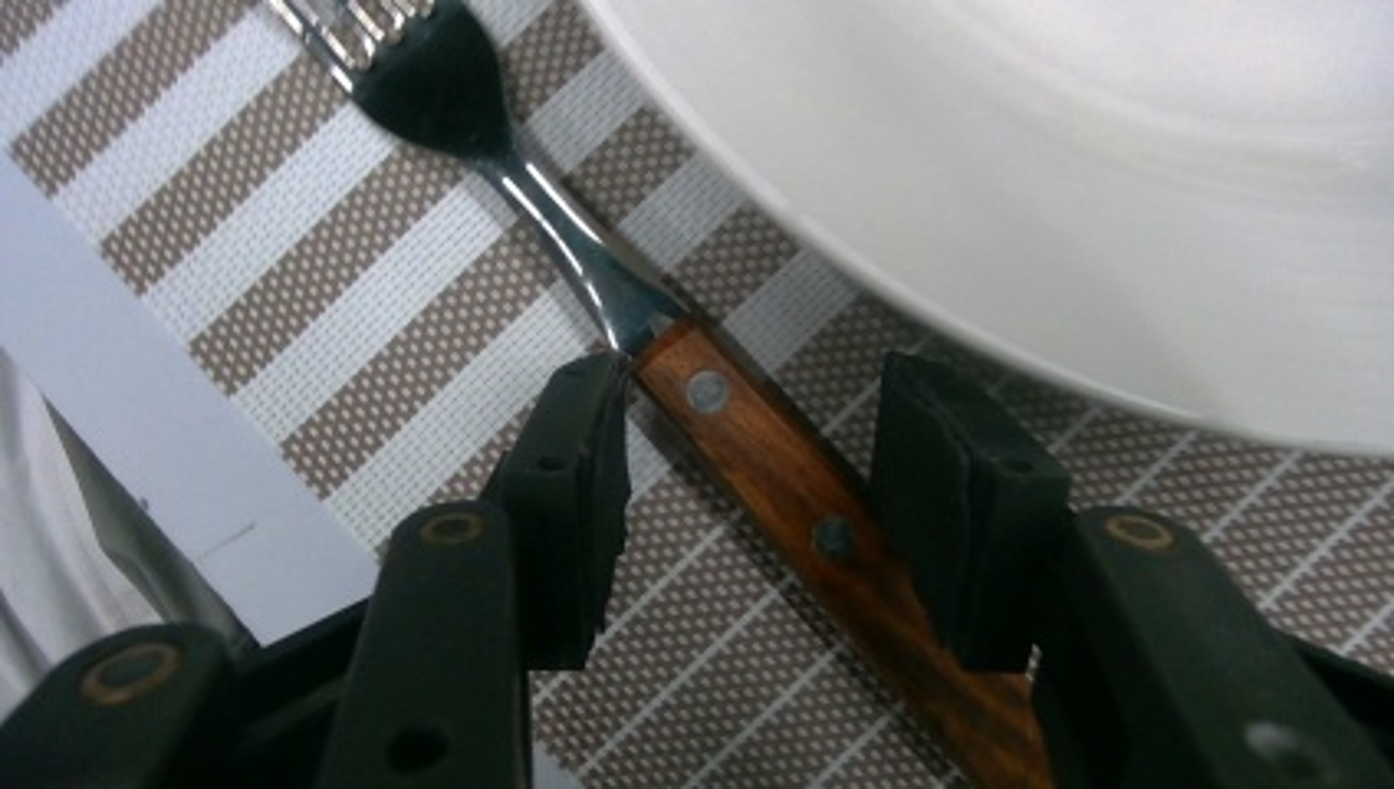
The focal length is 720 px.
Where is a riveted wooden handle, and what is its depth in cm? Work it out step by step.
Location: (780, 471)
Edges: (813, 596), (881, 539)
Apparent span = √((881 - 813)² + (596 - 539)²) = 89 px
Actual span ≈ 1.2 cm
Depth = focal length · actual span / apparent span = 720 · 1.2 / 89 = 9.7 cm
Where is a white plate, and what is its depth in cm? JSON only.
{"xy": [1086, 172], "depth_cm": 8.8}
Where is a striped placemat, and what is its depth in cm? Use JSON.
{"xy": [350, 287], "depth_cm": 11.5}
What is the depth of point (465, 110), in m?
0.112
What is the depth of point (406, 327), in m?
0.114
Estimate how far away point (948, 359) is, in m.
0.111
